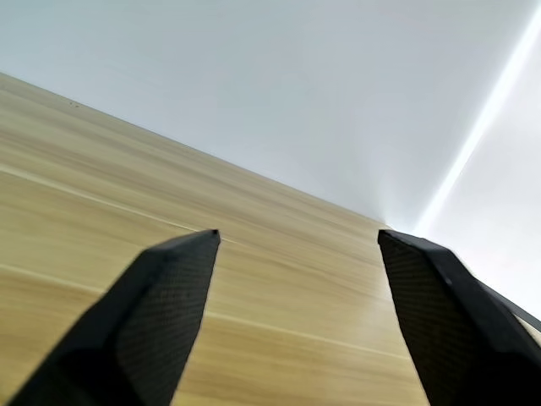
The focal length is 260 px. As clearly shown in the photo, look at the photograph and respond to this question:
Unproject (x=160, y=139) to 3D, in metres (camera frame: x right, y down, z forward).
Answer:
(-0.236, -0.163, 0.531)

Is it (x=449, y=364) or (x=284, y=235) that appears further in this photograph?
(x=284, y=235)

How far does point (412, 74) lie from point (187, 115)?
0.502 m

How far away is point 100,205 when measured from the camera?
0.258 m

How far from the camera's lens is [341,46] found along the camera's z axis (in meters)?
0.527

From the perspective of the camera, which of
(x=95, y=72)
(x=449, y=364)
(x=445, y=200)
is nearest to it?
(x=449, y=364)

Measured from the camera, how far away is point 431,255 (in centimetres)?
6.8

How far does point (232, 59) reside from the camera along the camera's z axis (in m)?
0.503

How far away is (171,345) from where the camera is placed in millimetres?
68

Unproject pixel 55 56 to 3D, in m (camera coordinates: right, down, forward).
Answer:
(-0.401, -0.296, 0.462)

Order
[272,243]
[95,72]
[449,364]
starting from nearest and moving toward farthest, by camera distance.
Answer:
[449,364] < [272,243] < [95,72]

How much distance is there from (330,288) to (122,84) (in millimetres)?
532

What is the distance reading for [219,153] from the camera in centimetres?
57.0

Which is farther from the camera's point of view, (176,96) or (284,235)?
(176,96)

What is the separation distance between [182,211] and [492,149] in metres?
0.764

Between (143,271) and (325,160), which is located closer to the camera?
(143,271)

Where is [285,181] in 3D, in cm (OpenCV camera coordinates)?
(2.7, -8.9, 62.1)

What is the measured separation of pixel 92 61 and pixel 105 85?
4.2 centimetres

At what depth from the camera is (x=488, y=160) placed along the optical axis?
2.153ft

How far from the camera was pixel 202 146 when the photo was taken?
22.03 inches

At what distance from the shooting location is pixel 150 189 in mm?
333

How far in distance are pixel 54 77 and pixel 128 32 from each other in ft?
0.545

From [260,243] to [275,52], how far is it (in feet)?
1.329
